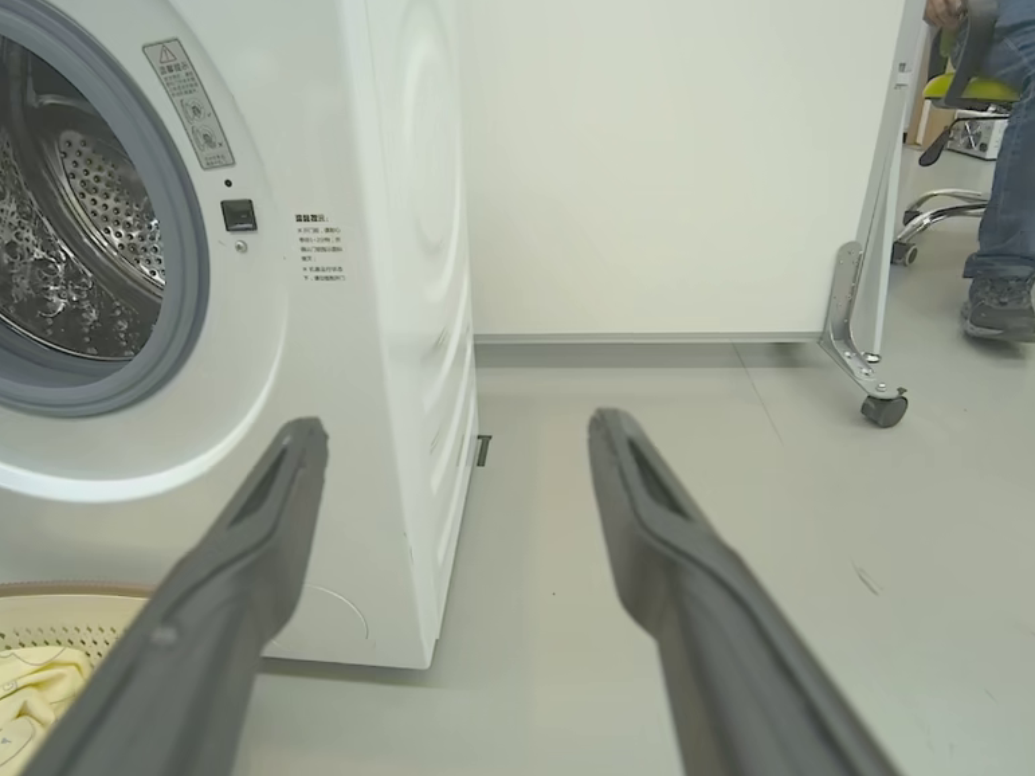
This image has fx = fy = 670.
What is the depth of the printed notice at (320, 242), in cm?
44.3
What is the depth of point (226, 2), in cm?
37.7
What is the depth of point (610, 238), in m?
1.049
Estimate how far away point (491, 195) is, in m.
1.032
